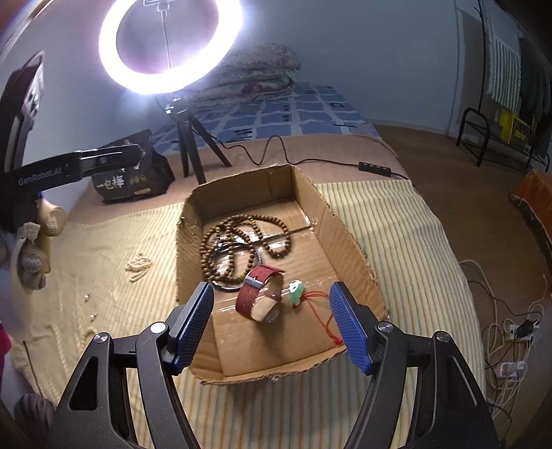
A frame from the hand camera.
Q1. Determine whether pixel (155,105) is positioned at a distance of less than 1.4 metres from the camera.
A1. Yes.

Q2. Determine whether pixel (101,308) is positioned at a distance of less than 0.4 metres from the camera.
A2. Yes.

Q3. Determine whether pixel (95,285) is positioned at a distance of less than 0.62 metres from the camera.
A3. Yes.

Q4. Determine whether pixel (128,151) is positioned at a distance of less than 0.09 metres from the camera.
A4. No.

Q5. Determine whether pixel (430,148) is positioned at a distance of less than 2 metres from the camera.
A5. Yes.

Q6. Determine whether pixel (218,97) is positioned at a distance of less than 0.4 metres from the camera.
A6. No.

